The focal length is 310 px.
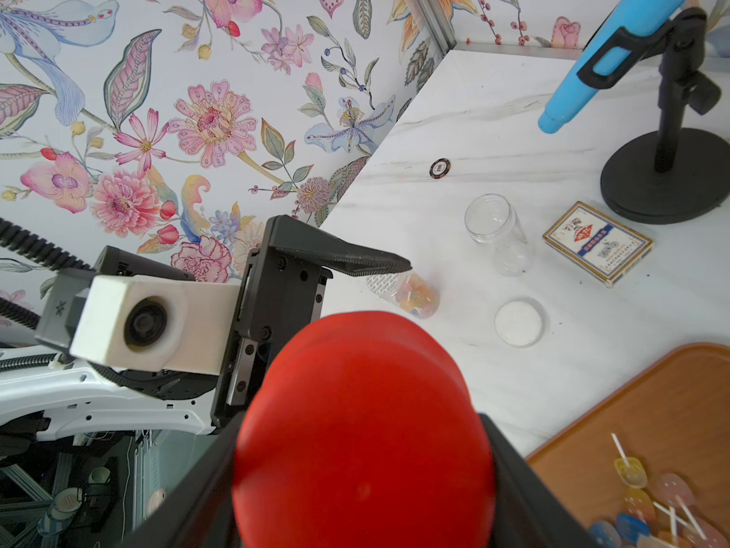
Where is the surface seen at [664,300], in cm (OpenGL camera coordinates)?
(31.2, -2.6, -32.5)

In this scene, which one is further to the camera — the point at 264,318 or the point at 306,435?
the point at 264,318

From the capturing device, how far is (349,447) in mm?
68

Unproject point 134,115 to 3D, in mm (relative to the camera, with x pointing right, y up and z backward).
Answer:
(-397, 255, -510)

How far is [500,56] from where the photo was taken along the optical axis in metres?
0.583

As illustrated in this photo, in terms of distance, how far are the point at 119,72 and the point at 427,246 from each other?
0.569m

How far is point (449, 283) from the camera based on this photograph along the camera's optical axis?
1.587ft

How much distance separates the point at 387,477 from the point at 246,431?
34 mm

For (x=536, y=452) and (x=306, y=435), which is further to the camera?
(x=536, y=452)

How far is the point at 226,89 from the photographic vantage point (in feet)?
1.831

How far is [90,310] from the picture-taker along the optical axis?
0.360ft

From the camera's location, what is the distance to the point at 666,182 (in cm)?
34.3

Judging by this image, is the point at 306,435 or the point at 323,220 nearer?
the point at 306,435

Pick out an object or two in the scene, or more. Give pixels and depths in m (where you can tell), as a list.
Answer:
- empty clear jar (497, 232)
- poker chip (439, 167): 0.578 m
- white lid (519, 321): 0.398 m
- red lid (363, 427): 0.069 m
- black stand (669, 175): 0.343 m
- card deck (598, 242): 0.364 m

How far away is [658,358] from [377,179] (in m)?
0.526

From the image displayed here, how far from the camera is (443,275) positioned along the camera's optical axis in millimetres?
494

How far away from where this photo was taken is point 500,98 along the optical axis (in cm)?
54.7

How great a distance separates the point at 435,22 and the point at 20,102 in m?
0.763
